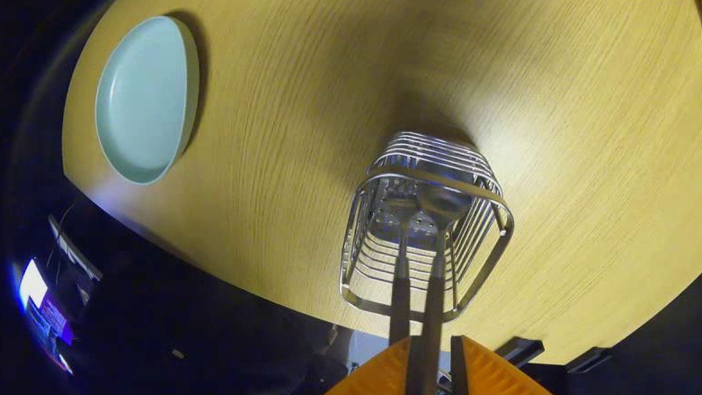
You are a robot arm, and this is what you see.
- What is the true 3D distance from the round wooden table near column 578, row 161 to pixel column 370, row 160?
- 0.164 m
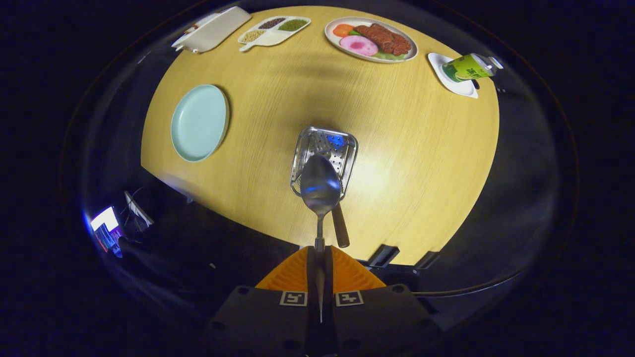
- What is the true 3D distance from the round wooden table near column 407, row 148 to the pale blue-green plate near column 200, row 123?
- 0.455 m
